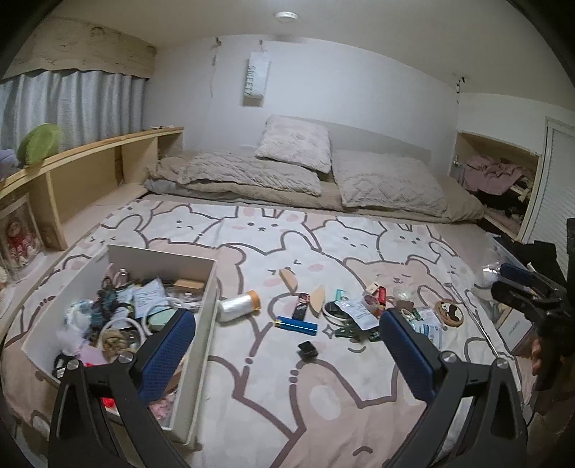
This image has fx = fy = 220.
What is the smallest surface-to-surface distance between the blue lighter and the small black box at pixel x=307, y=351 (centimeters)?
4.2

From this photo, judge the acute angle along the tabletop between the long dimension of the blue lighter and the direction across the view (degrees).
11

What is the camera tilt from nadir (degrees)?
63

